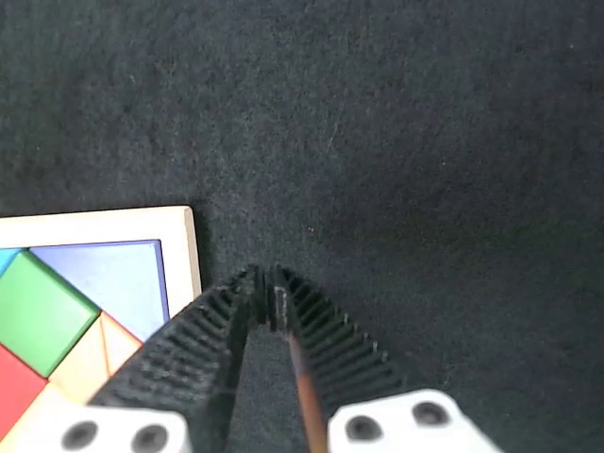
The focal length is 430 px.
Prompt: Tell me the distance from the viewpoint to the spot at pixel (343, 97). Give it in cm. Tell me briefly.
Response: 14.4 centimeters.

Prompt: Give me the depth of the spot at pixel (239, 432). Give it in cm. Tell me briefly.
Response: Maybe 16.6 centimeters.

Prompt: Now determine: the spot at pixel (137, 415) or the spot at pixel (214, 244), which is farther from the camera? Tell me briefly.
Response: The spot at pixel (214, 244) is further away.

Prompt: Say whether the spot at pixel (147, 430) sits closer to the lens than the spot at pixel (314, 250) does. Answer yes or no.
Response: Yes.

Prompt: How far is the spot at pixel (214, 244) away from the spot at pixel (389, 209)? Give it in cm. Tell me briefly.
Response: I'd say 6.3 centimeters.

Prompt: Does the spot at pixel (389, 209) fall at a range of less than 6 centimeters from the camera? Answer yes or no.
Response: No.

